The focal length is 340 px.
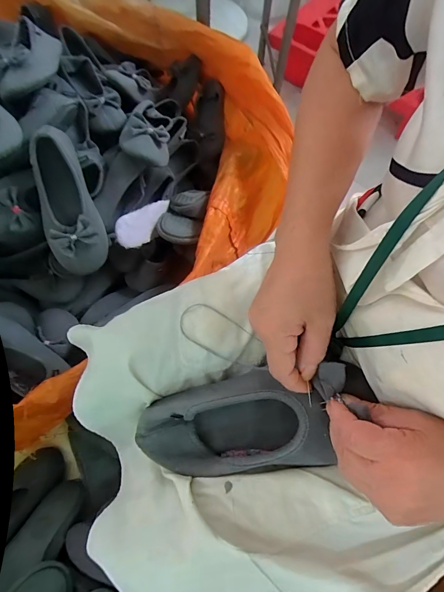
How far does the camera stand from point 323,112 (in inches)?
12.06

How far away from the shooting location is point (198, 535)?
0.273 m

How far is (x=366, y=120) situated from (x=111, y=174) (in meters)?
0.518

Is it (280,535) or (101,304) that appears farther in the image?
(101,304)

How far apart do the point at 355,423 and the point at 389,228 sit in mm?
145

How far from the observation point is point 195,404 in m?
0.329

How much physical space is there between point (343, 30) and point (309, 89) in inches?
1.90

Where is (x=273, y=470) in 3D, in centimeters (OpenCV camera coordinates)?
(4.8, 16.3, 31.7)

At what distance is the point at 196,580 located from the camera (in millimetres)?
269

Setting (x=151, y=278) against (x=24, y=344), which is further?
(x=151, y=278)

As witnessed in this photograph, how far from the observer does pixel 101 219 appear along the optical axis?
62.5 centimetres

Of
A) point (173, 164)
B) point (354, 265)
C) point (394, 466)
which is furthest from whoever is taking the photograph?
point (173, 164)

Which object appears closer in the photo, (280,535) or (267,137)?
(280,535)

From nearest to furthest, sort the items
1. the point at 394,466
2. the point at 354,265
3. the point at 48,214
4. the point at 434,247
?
the point at 434,247
the point at 394,466
the point at 354,265
the point at 48,214

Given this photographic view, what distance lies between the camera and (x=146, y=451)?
353mm

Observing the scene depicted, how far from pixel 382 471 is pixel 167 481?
206 millimetres

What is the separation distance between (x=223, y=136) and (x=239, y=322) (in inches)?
29.34

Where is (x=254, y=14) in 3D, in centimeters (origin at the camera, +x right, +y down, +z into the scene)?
(14.0, -121.7, 146.8)

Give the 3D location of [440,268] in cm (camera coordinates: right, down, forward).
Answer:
(12.9, -1.6, 20.0)

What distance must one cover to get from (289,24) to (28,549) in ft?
4.217

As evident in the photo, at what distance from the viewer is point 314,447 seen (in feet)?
1.011

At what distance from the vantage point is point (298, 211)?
11.94 inches

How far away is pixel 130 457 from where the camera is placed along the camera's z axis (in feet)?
1.365
